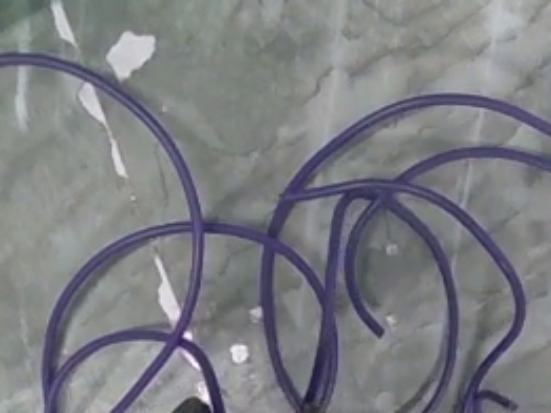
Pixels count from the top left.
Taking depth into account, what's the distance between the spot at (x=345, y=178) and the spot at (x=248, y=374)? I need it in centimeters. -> approx 4.3 centimeters
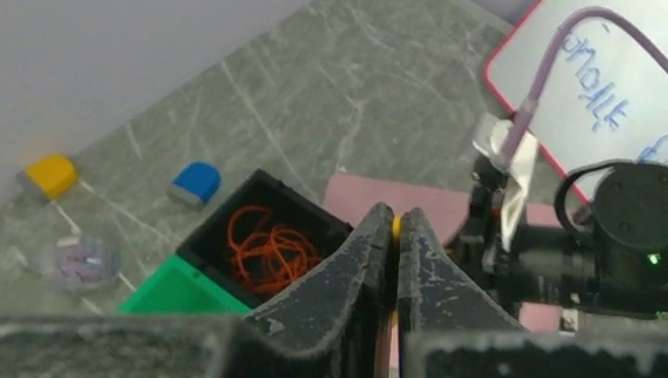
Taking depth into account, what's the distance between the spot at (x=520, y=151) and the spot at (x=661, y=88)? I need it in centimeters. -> approx 33.9 centimeters
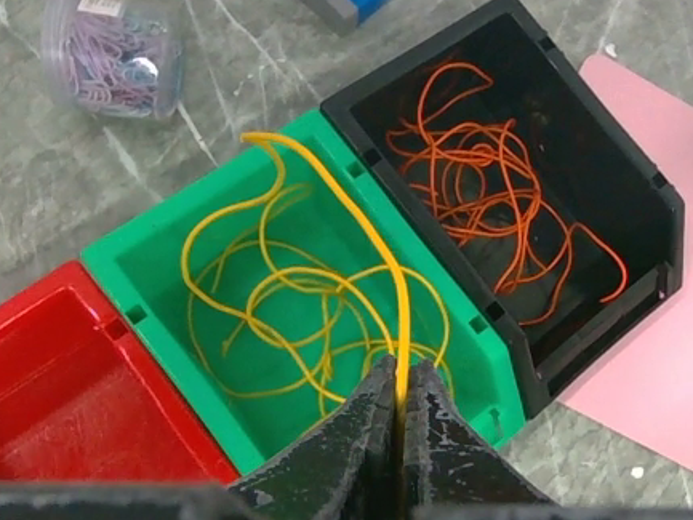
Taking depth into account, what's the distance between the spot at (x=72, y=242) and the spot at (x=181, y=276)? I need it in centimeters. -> approx 6.5 centimeters
